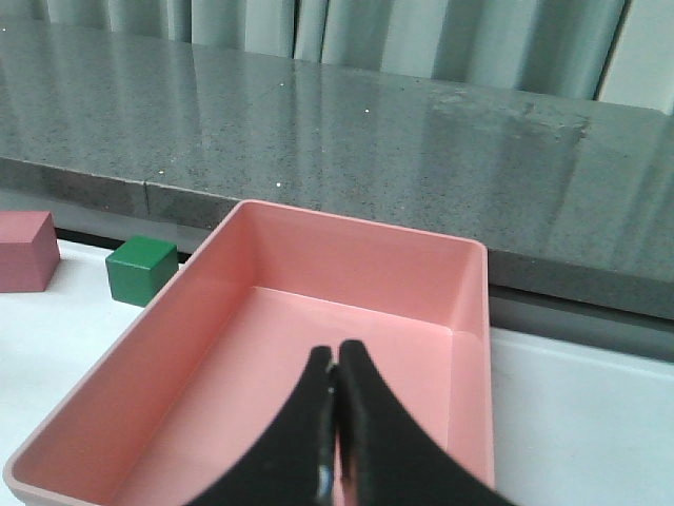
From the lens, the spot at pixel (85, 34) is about 108.5 cm away.
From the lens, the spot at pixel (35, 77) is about 80.7 cm away.
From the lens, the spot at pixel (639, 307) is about 48.6 cm away.
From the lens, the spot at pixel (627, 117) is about 93.8 cm away.
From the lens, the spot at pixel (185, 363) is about 42.6 cm away.
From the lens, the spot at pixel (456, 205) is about 56.3 cm away.
